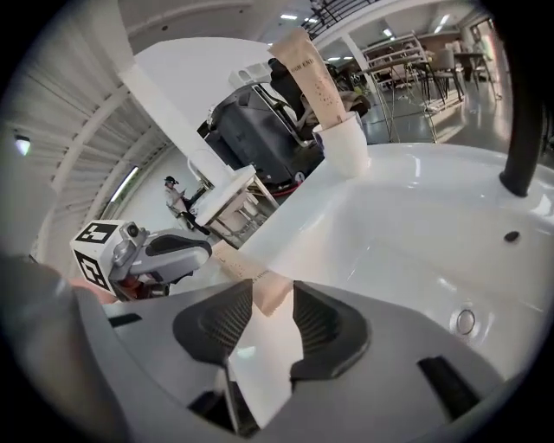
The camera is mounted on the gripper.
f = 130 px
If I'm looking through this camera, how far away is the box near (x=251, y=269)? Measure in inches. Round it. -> 6in
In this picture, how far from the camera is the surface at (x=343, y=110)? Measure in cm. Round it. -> 13cm
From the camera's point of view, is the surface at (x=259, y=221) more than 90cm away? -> yes
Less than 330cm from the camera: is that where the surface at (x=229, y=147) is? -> yes
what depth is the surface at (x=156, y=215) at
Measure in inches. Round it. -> 139in
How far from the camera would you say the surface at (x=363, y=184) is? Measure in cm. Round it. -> 17cm
